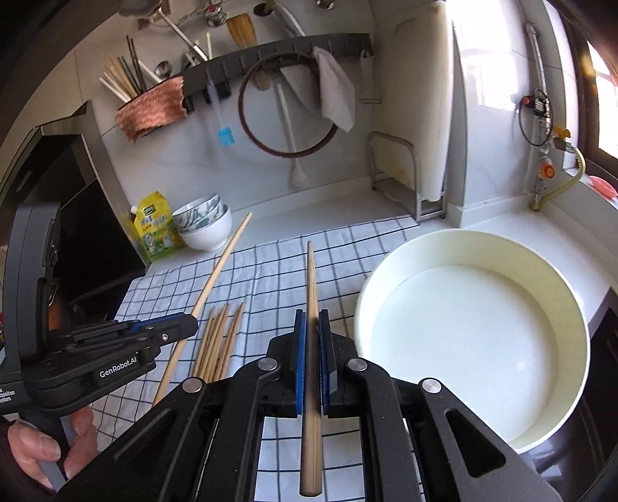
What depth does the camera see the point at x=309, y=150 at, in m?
0.476 meters
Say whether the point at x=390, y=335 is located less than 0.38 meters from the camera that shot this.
yep
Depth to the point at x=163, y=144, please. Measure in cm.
44.5 centimeters
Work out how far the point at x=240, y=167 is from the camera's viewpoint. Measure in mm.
530 millimeters
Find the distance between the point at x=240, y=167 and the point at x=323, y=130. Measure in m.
0.221 meters
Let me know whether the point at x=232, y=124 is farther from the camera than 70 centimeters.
nope
